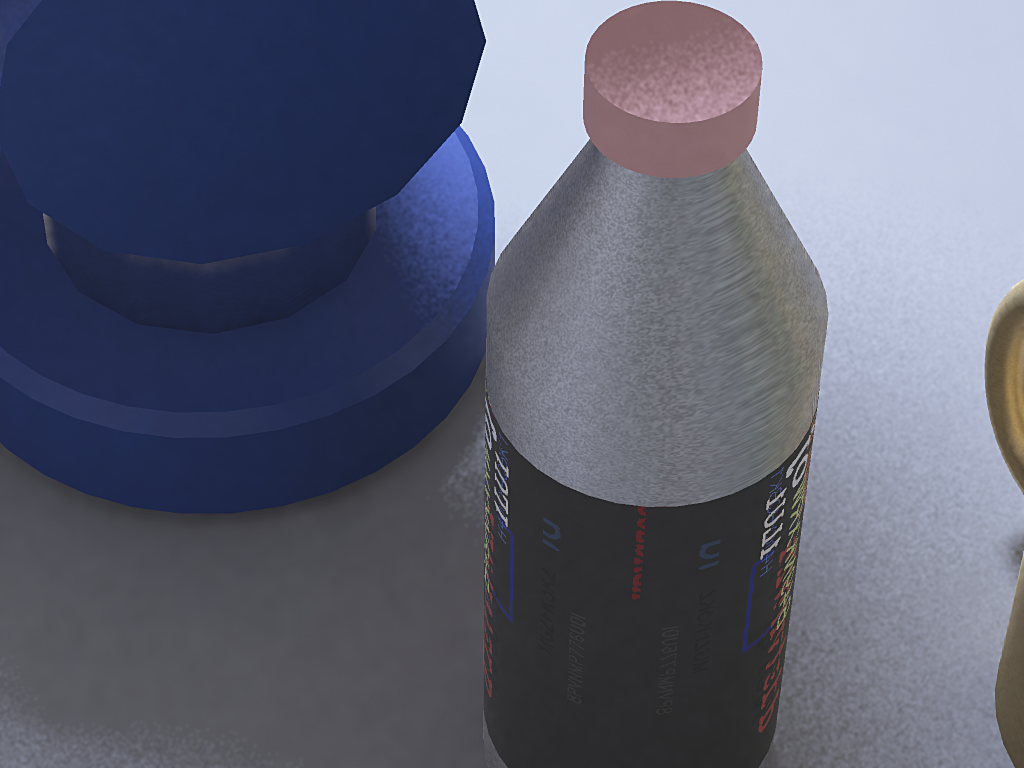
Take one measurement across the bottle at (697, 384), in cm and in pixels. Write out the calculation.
True size ≈ 6.1 cm
Edge pixels: (485, 383), (819, 386)
Size in pixels = sqrt((819 - 485)^2 + (386 - 383)^2) = 334 px
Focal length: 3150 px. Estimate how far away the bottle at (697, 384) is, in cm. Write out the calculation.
Distance from the camera = focal length * true size / size in pixels = 3150 * 6.1 / 334 = 57.5 cm
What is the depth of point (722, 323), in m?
0.550
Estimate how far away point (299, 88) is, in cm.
64.1
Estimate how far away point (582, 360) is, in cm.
55.5
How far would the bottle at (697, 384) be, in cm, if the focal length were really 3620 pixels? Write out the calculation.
Distance from the camera = focal length * true size / size in pixels = 3620 * 6.1 / 334 = 66.1 cm
